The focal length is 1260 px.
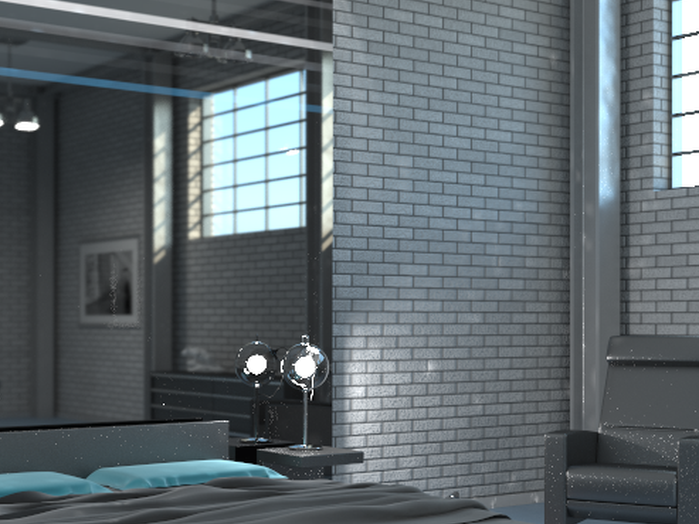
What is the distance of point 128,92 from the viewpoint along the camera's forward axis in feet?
20.5

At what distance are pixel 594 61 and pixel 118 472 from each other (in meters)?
4.37

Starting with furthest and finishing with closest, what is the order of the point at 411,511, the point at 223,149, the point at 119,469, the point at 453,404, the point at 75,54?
the point at 453,404, the point at 223,149, the point at 75,54, the point at 119,469, the point at 411,511

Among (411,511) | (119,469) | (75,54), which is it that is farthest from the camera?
(75,54)

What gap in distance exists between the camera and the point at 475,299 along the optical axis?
7892 mm

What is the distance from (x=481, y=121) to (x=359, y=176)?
1055 mm

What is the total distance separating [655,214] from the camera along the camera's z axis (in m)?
8.17

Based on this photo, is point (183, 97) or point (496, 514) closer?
point (496, 514)

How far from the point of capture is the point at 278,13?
685cm

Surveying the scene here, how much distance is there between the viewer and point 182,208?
6421mm

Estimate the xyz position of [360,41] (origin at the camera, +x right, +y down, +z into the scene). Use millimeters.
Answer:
(61, -1277, 7390)

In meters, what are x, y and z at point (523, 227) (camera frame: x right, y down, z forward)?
(1.11, -0.22, 8.17)

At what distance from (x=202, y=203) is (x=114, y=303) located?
733 millimetres

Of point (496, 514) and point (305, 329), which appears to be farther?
point (305, 329)

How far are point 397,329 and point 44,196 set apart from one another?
2.43 m

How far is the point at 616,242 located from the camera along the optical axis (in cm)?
823

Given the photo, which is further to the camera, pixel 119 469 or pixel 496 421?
pixel 496 421

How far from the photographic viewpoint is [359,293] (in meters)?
7.32

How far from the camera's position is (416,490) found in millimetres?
5170

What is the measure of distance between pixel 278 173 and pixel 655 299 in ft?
9.10

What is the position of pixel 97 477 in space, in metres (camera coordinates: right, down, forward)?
(-1.17, 1.00, 5.73)

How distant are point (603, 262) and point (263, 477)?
3.59 m

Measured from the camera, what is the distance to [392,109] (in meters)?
7.52
